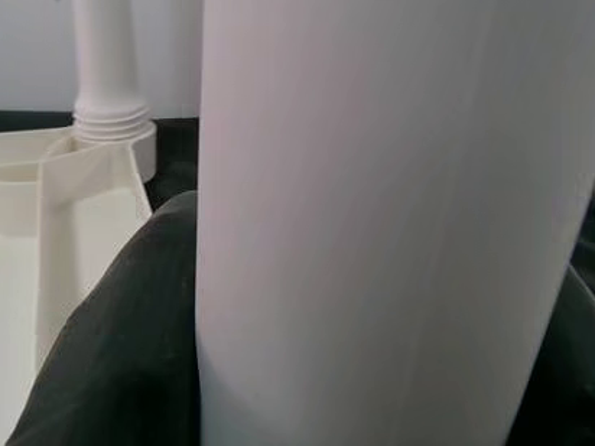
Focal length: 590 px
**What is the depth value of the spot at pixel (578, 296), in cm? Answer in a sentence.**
It's roughly 6.9 cm from the lens.

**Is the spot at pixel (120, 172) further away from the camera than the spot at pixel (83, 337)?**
Yes.

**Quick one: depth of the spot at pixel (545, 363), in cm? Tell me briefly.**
Roughly 6.2 cm.

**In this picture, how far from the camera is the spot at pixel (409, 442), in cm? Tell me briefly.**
Roughly 5.8 cm from the viewpoint.

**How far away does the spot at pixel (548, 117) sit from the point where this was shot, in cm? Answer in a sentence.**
The depth is 5.4 cm.

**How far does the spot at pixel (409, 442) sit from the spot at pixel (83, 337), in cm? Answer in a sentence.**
My estimate is 3.4 cm.

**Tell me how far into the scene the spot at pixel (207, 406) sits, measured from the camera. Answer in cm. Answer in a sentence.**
That's 6.3 cm.

